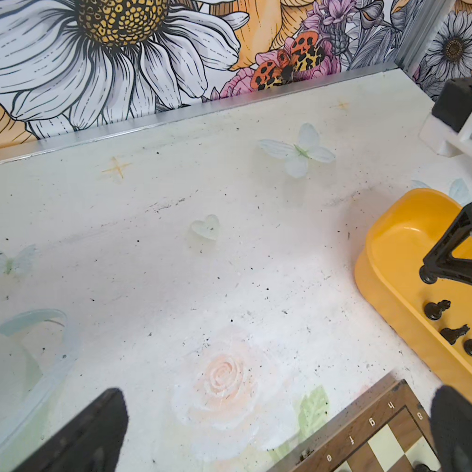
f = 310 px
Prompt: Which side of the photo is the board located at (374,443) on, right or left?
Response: right

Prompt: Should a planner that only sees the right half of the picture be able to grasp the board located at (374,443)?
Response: yes

